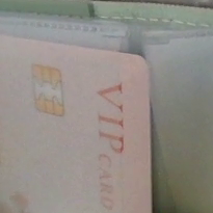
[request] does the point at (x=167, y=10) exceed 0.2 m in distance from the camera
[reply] no
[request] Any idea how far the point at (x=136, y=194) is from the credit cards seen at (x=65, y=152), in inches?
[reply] approx. 0.8 in
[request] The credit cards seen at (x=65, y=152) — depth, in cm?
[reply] approx. 10.6 cm
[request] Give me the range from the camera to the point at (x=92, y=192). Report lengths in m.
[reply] approx. 0.104 m
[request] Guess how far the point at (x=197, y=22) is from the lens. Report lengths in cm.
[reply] approx. 7.8 cm
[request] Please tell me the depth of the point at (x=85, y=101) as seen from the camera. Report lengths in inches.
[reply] approx. 3.8 in
